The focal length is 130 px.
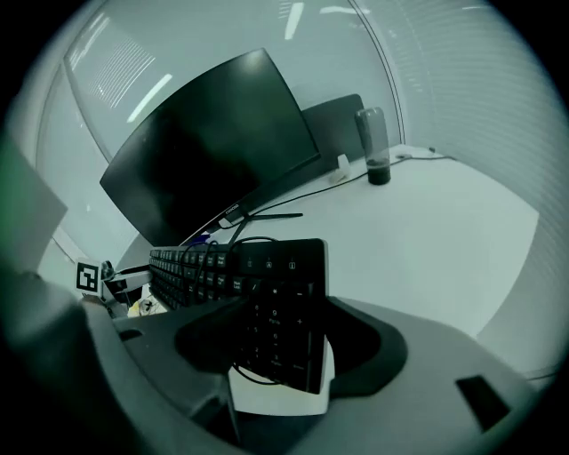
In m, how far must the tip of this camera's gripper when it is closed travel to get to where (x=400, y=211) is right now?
0.306

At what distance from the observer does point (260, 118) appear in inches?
11.12

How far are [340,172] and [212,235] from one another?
23.89 inches

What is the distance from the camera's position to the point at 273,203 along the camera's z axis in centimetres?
50.8

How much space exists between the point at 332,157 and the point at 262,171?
0.281m

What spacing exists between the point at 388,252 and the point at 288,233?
0.238m

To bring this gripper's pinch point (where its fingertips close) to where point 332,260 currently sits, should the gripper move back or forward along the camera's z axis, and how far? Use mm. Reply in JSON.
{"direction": "forward", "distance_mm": 144}

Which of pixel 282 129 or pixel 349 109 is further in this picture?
pixel 349 109

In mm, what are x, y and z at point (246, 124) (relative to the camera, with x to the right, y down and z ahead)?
(-99, -260, 281)

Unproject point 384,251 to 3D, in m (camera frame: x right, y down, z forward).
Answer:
(0.178, 0.041, 0.210)

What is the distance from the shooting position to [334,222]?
0.314 m

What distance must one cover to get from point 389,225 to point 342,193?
0.175 meters

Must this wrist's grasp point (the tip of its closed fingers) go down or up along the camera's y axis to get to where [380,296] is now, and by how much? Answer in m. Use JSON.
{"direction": "down", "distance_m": 0.051}

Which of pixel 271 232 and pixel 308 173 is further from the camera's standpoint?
pixel 308 173

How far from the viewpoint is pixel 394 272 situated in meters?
0.179

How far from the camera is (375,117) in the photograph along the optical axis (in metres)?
0.215

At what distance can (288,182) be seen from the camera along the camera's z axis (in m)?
0.498

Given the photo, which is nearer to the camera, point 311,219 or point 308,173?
point 311,219

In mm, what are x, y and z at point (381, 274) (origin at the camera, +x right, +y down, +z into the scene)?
(158, 76, 188)

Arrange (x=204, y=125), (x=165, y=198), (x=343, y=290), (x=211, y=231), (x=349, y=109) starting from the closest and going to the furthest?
1. (x=343, y=290)
2. (x=204, y=125)
3. (x=165, y=198)
4. (x=349, y=109)
5. (x=211, y=231)

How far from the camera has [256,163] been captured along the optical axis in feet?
1.099

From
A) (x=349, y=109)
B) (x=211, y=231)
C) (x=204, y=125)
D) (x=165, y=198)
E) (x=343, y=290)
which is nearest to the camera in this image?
(x=343, y=290)

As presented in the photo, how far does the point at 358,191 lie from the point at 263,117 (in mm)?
324

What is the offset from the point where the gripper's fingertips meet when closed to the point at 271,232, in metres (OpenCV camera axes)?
(-0.036, -0.041, 0.291)

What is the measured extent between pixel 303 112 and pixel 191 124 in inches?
12.83

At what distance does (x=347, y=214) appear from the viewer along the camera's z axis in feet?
1.024

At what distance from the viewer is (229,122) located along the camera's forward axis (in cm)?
26.6
